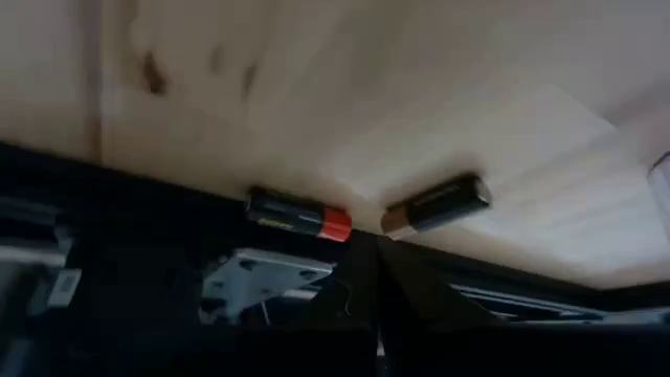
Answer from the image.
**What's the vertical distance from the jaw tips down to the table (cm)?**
~3.3 centimeters.

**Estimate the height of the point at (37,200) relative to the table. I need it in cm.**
~1.5 centimeters.

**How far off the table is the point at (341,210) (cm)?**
~0.0 centimeters.

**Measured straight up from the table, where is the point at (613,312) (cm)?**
~2.1 centimeters.

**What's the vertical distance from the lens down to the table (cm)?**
~6.9 centimeters.

